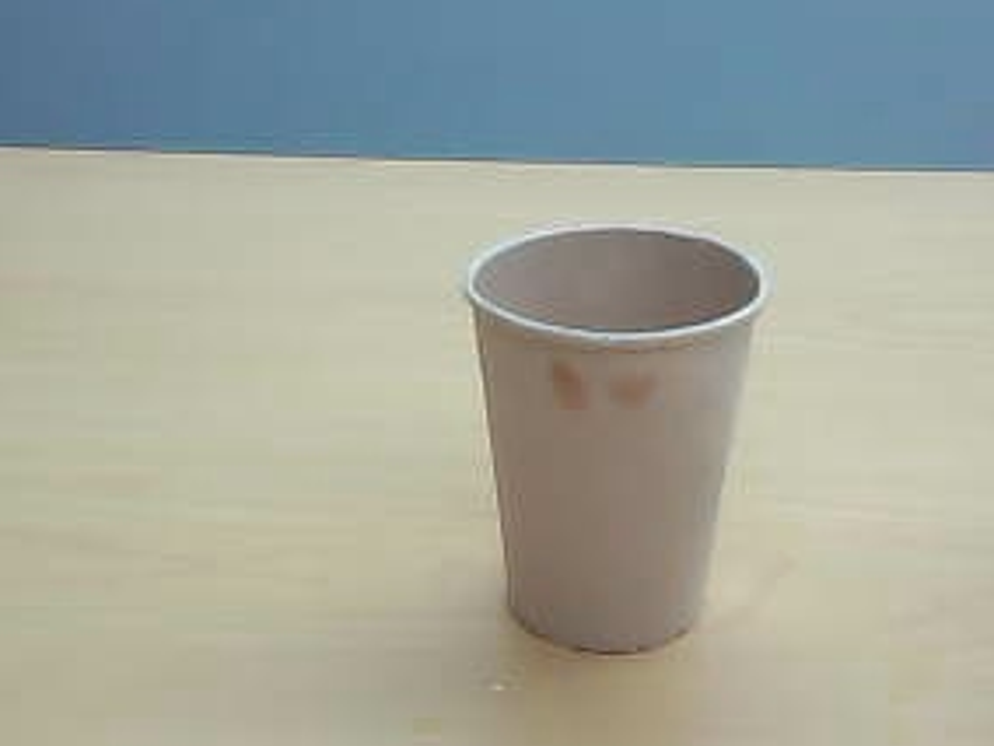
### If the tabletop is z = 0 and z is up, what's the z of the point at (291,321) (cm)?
Its height is 0.0 cm.

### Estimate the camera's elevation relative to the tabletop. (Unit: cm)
It's 23.5 cm up.

